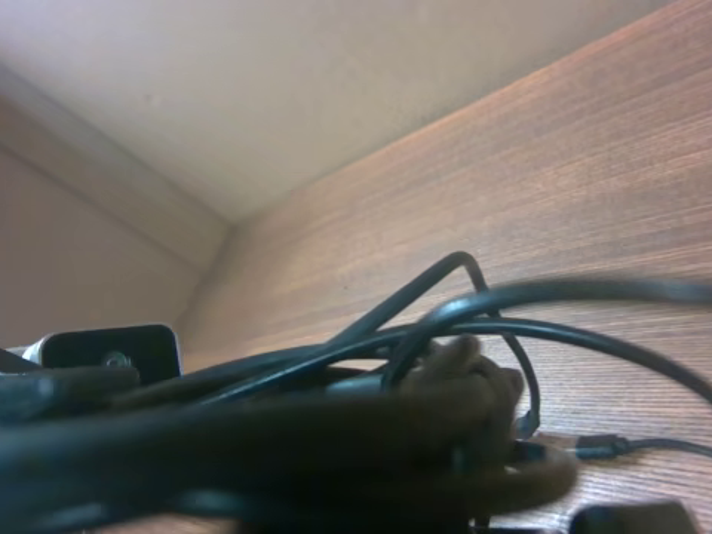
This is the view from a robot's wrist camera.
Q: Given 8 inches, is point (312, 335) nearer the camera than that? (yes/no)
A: no
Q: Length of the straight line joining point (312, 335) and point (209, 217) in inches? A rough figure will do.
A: approximately 19 inches
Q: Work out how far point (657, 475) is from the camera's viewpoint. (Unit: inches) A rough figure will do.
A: approximately 8 inches
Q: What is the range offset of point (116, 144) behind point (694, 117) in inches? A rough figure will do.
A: approximately 21 inches
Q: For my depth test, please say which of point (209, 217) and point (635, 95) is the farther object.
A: point (209, 217)
